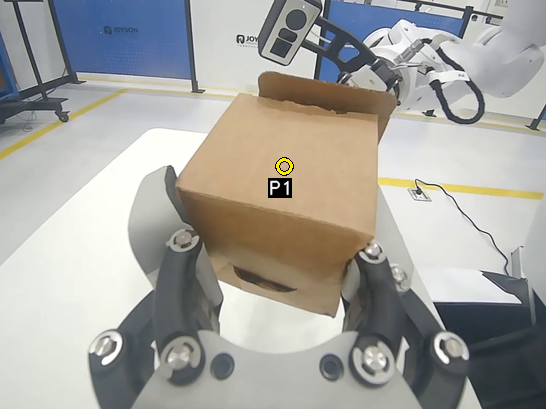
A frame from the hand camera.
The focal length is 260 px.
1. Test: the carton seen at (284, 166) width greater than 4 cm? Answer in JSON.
{"answer": true}
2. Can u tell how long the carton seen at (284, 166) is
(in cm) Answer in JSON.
{"answer_cm": 11.4}
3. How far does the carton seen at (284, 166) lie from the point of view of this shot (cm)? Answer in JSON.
{"answer_cm": 10.2}
